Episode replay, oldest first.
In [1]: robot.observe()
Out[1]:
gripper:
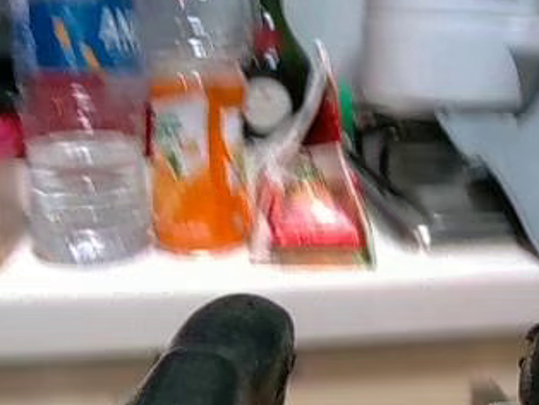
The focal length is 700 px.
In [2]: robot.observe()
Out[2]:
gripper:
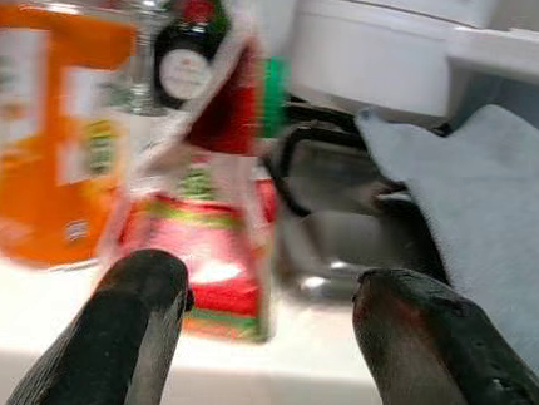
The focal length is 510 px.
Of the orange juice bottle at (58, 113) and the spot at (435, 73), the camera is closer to the orange juice bottle at (58, 113).
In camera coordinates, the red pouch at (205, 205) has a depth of 7.4 inches.
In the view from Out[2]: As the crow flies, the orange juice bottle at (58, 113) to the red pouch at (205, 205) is 2.5 inches.
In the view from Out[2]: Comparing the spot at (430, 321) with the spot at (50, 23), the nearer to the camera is the spot at (430, 321).
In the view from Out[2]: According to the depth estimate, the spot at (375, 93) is 18.8 inches from the camera.
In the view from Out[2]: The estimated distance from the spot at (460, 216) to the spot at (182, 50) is 15.4 inches.
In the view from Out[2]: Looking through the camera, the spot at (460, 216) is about 10.4 inches away.
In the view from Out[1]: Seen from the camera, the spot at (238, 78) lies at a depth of 15.4 inches.
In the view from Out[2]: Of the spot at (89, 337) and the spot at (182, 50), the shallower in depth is the spot at (89, 337).
